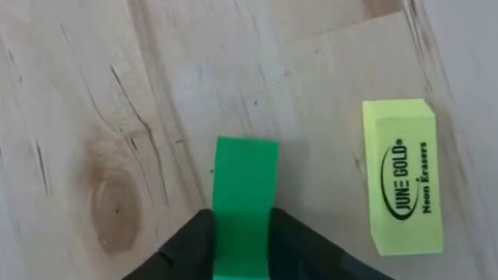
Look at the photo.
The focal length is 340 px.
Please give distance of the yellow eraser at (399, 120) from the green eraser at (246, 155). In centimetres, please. 4.7 cm
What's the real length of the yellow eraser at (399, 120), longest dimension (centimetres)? 4.5 cm
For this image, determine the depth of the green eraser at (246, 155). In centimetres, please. 9.2 cm
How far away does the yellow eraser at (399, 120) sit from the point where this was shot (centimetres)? 9.8 cm
